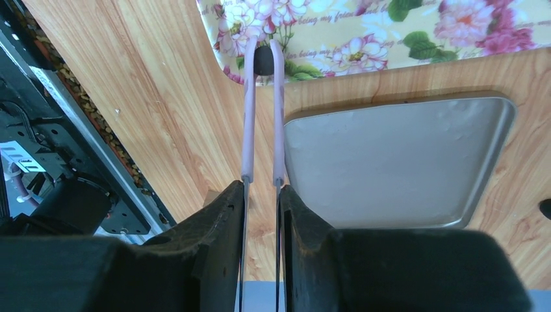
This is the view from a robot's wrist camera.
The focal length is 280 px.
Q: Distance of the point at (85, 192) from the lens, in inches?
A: 12.1
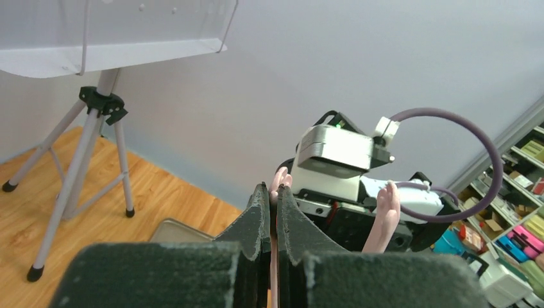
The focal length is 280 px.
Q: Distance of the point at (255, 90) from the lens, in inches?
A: 30.1
